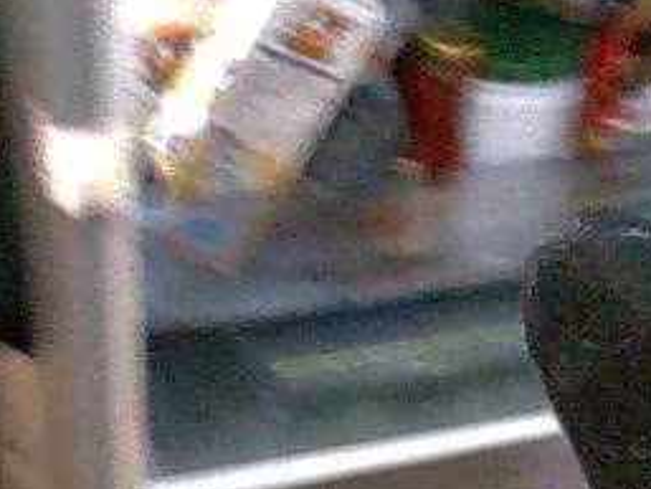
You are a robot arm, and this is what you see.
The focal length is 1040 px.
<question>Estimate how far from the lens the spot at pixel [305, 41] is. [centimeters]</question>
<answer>59.5 cm</answer>
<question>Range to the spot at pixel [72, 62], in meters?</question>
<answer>0.407 m</answer>
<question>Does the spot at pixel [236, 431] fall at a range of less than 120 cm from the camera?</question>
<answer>yes</answer>
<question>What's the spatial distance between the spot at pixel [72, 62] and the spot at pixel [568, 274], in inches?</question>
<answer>13.4 in</answer>
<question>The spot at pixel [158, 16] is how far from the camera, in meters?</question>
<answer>0.631 m</answer>
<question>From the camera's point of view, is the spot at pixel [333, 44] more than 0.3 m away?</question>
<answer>yes</answer>
